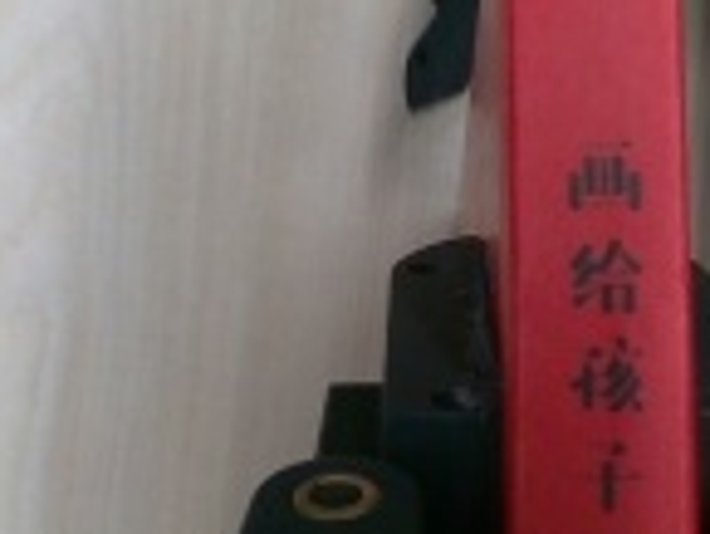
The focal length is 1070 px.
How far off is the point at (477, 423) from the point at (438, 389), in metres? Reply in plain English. The 3D distance between the point at (438, 389) and the point at (477, 423) comes to 0.006 m.
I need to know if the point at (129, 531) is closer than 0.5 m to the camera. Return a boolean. True
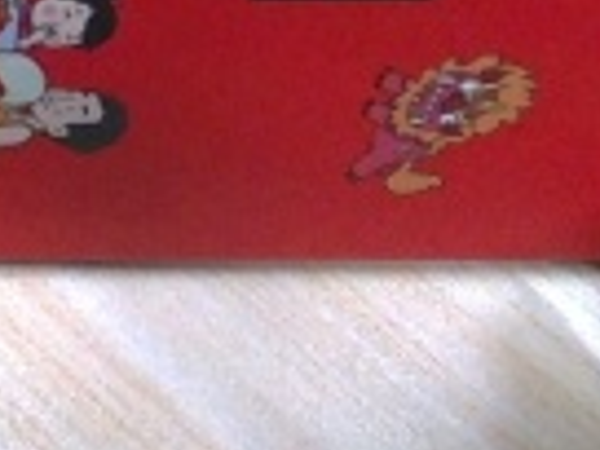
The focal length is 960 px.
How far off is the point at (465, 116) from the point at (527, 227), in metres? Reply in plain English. The 3D distance between the point at (527, 227) and the point at (465, 116) comes to 0.017 m.
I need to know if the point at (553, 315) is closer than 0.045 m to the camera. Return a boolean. False
